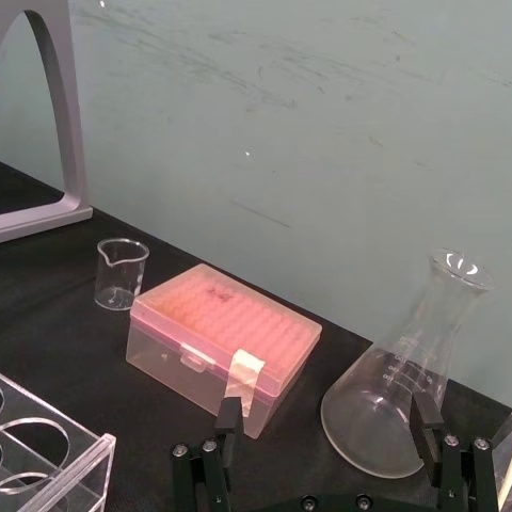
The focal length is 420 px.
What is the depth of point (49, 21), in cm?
32.8
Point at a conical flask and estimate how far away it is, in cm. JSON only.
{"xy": [367, 404], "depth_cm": 28.4}
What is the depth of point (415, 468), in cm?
29.1
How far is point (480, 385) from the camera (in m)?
0.690
